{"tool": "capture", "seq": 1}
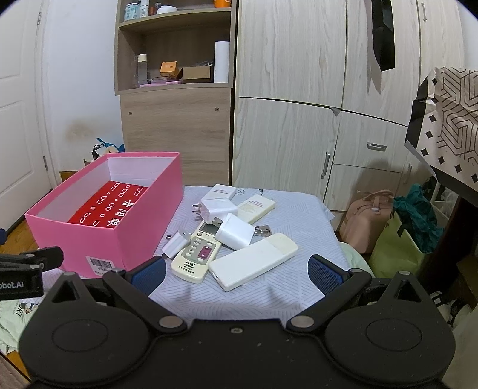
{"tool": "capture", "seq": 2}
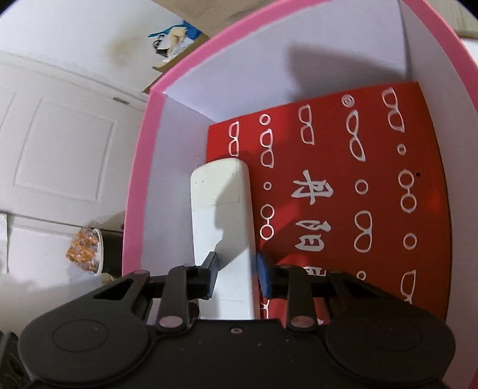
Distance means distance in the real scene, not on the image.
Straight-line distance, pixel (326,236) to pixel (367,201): four centimetres.
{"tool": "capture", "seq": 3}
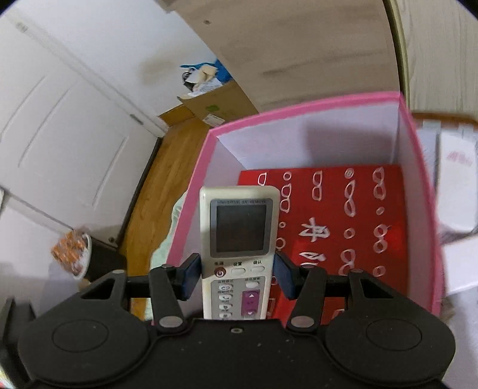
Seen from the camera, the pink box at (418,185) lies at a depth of twelve centimetres.
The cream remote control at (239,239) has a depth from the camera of thirteen centimetres.
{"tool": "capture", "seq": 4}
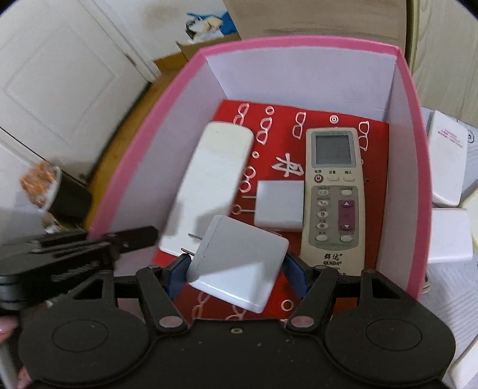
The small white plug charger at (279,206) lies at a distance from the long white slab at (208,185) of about seven centimetres.
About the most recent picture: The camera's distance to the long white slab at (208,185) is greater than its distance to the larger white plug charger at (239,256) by eight centimetres.
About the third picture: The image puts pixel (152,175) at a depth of one hundred twenty-six centimetres.
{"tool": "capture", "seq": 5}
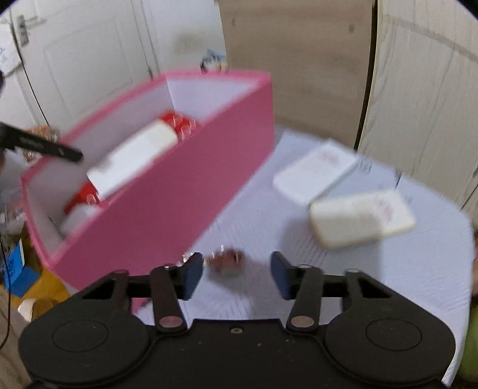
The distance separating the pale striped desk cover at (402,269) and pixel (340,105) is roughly fifty-one centimetres.
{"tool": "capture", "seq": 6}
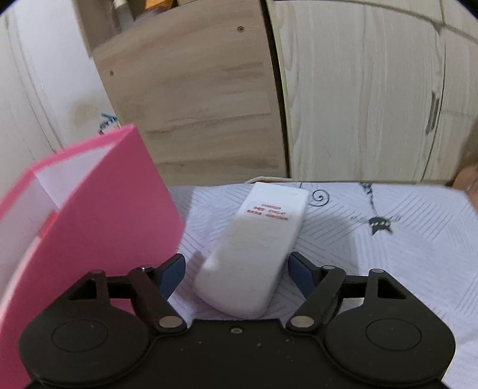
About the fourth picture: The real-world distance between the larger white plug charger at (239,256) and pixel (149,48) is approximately one hundred forty-nine centimetres.
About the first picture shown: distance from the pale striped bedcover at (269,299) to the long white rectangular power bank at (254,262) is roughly six centimetres
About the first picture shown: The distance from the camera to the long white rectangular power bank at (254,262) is thirty-two centimetres.
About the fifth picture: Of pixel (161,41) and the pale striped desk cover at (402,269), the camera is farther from pixel (161,41).
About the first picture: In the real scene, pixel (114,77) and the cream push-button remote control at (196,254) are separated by eighty-five centimetres, point to point.
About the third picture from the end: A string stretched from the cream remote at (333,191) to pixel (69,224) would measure one hundred twelve centimetres.
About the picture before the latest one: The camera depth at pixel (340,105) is fifty-two centimetres.
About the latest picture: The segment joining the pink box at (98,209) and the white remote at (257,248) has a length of eleven centimetres.
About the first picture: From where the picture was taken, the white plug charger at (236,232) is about thirty-six centimetres away.
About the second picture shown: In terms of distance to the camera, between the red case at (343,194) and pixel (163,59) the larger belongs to pixel (163,59).
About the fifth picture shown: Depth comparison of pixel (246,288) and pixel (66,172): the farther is pixel (66,172).
